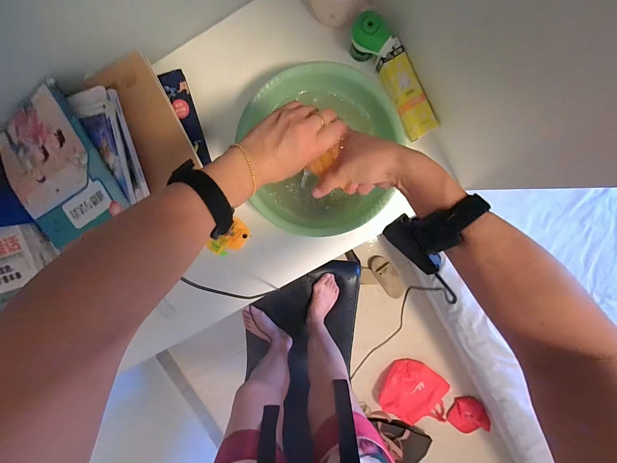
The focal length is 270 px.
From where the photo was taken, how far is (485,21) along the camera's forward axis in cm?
42.6

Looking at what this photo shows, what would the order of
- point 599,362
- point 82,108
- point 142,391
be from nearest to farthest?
point 599,362 → point 82,108 → point 142,391

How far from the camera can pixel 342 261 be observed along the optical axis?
3.179 feet

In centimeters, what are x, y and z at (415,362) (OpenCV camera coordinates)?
(55.2, 67.6, 138.1)

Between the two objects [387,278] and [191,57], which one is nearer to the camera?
[191,57]

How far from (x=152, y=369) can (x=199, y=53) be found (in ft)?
4.535

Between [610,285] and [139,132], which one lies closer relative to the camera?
[139,132]

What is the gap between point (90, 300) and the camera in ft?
0.572

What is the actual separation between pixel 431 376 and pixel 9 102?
69.98 inches

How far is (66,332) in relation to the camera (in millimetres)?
162

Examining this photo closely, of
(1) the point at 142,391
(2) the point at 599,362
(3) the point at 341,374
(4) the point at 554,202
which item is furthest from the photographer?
(1) the point at 142,391

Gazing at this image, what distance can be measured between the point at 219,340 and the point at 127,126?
1.292 meters

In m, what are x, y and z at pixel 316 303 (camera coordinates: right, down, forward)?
(0.027, 0.243, 0.901)

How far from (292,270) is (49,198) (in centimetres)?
46.7

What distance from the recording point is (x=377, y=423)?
139.9 centimetres

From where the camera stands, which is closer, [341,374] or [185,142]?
[185,142]

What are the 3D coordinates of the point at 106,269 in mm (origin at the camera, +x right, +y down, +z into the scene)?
(-139, 26, 185)

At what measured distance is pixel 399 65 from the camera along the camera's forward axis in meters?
0.489

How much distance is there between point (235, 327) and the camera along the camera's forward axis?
5.011ft

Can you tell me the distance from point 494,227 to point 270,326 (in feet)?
2.800

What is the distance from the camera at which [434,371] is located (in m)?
1.395

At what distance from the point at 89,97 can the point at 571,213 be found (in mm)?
1285

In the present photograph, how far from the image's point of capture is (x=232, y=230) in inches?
21.97
